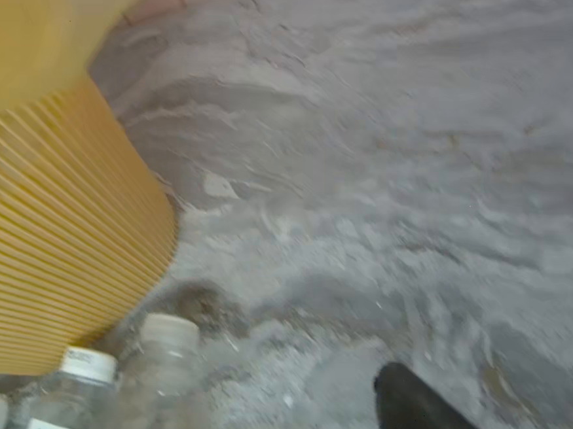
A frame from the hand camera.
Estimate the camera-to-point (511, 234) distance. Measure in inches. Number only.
13.8
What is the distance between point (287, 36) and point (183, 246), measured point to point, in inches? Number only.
8.8
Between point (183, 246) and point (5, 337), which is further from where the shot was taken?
point (183, 246)
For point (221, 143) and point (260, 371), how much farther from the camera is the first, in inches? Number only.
2.8
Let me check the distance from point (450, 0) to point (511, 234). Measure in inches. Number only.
8.1
